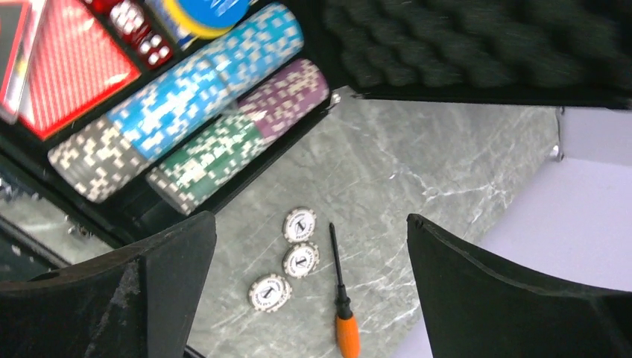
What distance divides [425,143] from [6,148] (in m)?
0.393

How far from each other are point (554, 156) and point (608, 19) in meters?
0.673

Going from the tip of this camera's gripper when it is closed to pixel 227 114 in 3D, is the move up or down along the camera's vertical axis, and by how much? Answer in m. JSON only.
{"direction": "up", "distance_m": 0.063}

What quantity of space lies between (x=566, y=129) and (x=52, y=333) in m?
0.816

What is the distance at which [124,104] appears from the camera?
0.194 meters

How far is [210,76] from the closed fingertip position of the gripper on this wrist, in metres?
0.121

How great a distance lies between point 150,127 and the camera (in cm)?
19.4

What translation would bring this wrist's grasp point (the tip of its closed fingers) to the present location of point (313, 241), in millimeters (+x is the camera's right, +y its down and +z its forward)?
(-3, 50, 201)

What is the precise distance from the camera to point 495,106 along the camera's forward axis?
1.618ft

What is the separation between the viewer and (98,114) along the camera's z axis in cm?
19.4

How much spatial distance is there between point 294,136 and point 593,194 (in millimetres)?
630

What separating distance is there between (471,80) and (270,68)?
13.5 cm

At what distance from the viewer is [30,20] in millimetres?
162

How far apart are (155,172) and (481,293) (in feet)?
0.673

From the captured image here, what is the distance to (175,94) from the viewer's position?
0.652ft

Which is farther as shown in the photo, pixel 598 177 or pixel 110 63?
pixel 598 177

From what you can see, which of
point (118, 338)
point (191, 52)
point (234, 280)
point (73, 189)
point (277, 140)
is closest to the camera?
point (118, 338)

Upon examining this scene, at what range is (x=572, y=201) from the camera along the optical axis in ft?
1.996

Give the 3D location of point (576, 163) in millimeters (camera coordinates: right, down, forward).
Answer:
(531, -29, 667)

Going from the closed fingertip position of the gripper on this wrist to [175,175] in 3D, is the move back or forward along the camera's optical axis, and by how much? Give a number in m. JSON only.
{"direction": "forward", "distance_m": 0.063}

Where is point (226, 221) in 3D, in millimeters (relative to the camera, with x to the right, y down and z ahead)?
(-85, 39, 289)

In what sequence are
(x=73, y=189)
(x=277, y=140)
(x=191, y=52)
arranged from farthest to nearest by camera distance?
(x=277, y=140)
(x=191, y=52)
(x=73, y=189)

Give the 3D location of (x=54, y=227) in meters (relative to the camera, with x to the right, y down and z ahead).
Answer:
(-0.182, 0.034, 0.217)

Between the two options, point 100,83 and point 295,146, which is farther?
point 295,146

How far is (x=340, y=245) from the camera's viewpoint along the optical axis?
14.82 inches

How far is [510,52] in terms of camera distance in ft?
0.549
